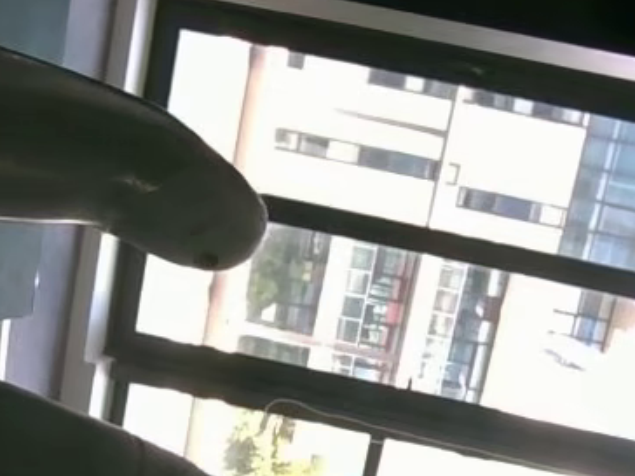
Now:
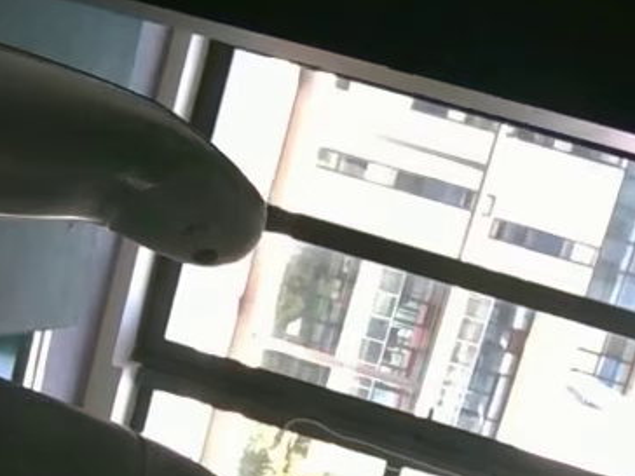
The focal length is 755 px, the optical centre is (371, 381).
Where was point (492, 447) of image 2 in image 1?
[476, 412]
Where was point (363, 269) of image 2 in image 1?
[334, 248]
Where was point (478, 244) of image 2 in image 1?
[446, 213]
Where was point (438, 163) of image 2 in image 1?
[399, 133]
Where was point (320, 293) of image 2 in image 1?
[292, 276]
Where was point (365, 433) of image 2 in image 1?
[348, 409]
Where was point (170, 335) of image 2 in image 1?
[141, 327]
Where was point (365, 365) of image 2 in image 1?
[343, 344]
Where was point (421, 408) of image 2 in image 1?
[401, 380]
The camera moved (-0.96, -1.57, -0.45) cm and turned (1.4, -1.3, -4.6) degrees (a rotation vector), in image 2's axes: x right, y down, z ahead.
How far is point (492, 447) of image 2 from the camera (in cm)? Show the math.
In image 1: (476, 412)
Lens distortion: small
With the camera's turn undone = (476, 412) rotated by (-1.4, 1.3, 4.6) degrees = (490, 440)
Shift in y = 440 - 447 = -7 px, too small to triangulate
Depth by eye ≈ 242.1 cm
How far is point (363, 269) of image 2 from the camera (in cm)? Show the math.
In image 1: (334, 248)
Lens distortion: small
With the camera's turn undone = (334, 248) rotated by (-1.4, 1.3, 4.6) degrees = (361, 265)
Shift in y = 265 - 269 = -4 px, too small to triangulate
Depth by eye ≈ 245.2 cm
